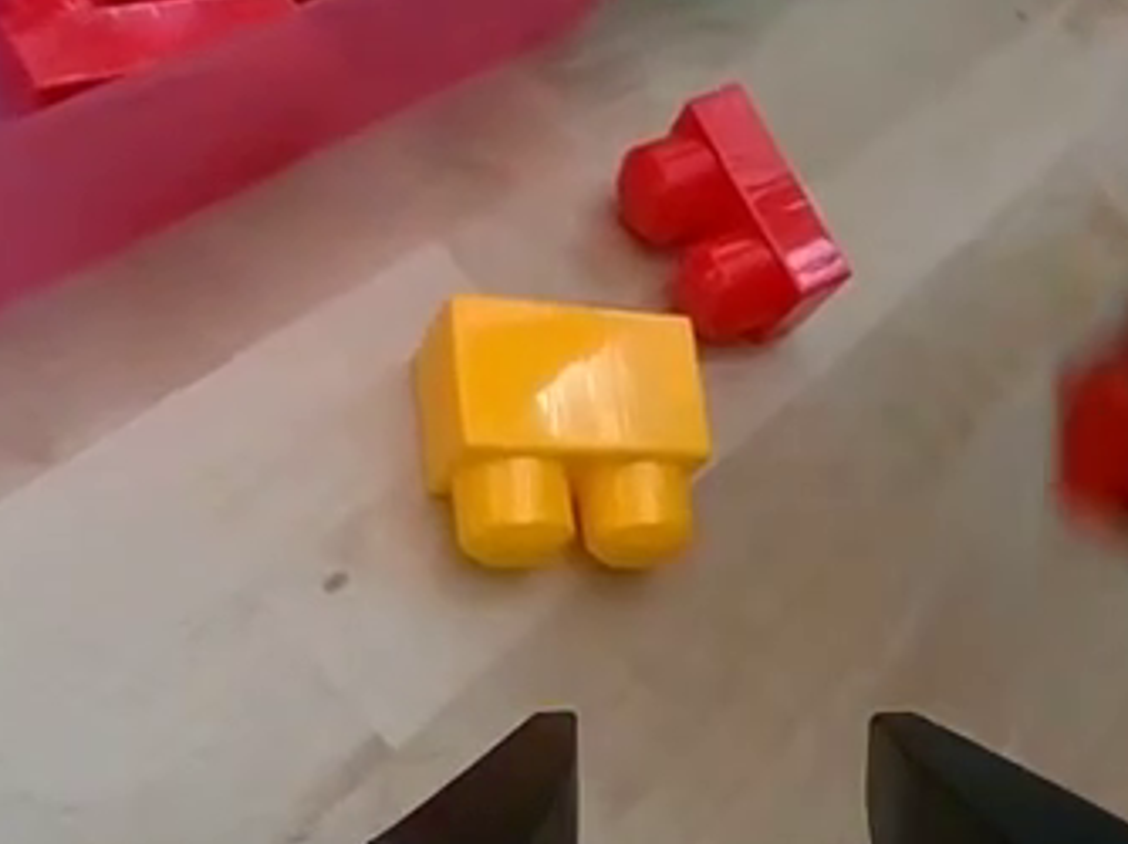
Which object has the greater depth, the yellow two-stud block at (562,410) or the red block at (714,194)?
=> The red block is the more distant one.
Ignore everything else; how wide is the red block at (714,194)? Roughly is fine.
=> It's about 4 centimetres across.
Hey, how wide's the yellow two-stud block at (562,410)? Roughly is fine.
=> Looks like 7 centimetres.
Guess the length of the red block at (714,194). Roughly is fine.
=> I'd guess 6 centimetres.
